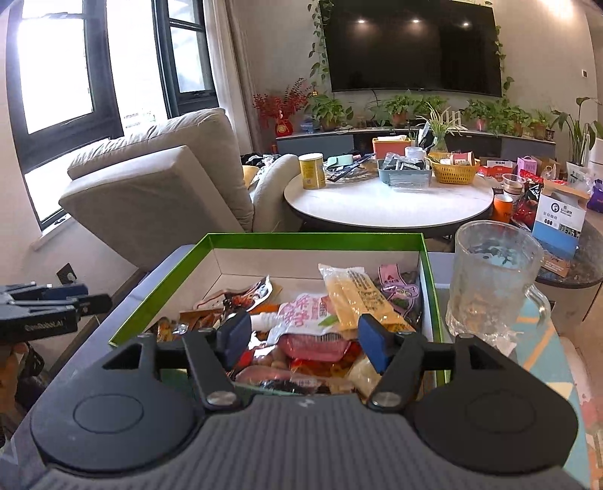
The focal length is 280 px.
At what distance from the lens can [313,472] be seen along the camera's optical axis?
0.117ft

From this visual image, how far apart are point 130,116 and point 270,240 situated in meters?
1.60

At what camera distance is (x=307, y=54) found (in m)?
1.99

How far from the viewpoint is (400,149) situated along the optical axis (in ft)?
3.56

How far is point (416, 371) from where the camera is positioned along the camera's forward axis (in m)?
0.07

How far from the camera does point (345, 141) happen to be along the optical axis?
218.1 cm

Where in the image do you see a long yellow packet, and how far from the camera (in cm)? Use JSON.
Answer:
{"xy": [354, 298], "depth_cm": 23.0}

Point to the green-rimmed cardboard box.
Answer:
(428, 287)

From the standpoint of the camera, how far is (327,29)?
1.81 meters

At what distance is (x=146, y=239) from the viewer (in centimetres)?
75.3

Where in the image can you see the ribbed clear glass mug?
(494, 279)

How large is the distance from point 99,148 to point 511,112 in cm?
274.1

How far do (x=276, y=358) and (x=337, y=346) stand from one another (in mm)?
52

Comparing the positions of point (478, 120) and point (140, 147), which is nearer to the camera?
point (140, 147)

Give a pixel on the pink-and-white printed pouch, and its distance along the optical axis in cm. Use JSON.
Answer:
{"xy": [305, 315], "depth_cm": 22.6}

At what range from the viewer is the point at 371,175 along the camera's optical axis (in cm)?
100.0

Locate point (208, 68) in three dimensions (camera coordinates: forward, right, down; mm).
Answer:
(1901, -813, -1540)

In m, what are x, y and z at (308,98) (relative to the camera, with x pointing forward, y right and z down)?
(2.167, 0.028, -1.312)

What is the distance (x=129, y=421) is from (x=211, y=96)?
248.6 cm

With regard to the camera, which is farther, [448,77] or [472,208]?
[448,77]

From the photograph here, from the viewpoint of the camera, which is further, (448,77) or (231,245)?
(448,77)
